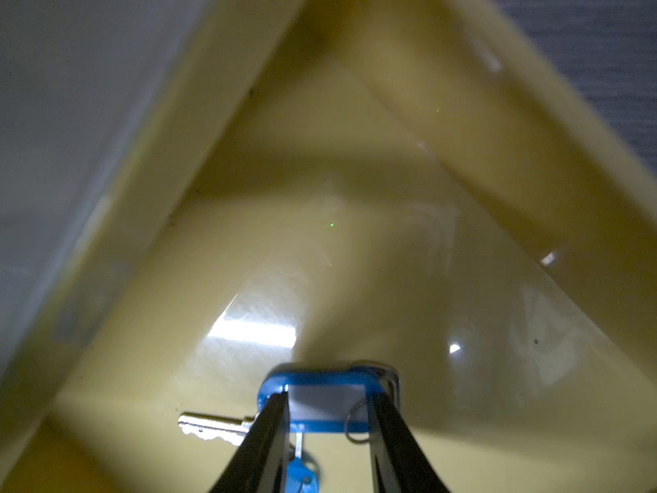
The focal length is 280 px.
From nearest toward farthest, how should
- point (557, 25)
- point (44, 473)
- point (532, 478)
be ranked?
point (557, 25) < point (532, 478) < point (44, 473)

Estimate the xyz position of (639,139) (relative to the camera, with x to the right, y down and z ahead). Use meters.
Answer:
(0.087, -0.028, 0.075)

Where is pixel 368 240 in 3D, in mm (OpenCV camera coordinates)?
(13, -2, 93)

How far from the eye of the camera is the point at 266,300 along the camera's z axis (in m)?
0.10

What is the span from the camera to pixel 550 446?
9.2 cm

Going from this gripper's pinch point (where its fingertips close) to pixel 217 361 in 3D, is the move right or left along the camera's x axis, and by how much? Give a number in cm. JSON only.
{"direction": "left", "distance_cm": 4.8}

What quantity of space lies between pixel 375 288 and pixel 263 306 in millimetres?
42

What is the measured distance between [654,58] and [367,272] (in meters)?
0.10

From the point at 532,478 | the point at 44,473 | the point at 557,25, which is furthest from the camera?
the point at 44,473

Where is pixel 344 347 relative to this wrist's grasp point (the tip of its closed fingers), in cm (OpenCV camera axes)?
(0.3, -1.7, 0.6)

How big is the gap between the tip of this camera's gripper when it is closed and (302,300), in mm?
36

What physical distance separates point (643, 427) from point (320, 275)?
11.4 cm

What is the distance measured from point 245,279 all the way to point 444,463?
0.319 ft

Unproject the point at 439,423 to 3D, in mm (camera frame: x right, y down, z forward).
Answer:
(40, 60, 99)

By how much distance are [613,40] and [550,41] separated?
1.6cm

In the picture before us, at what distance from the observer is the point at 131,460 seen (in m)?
0.13

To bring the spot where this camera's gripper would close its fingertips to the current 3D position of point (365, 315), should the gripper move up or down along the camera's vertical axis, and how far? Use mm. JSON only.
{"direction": "up", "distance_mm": 28}

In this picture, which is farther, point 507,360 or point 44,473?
point 44,473

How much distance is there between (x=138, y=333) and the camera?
0.12 metres

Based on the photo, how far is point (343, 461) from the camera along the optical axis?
4.25 inches

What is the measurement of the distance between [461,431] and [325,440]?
0.05m

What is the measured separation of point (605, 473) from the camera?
0.09 metres

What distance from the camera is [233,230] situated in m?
0.10

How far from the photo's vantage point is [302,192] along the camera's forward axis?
95 mm

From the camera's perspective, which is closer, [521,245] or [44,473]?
[521,245]

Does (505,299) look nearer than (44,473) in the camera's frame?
Yes

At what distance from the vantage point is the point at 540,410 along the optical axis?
91 mm
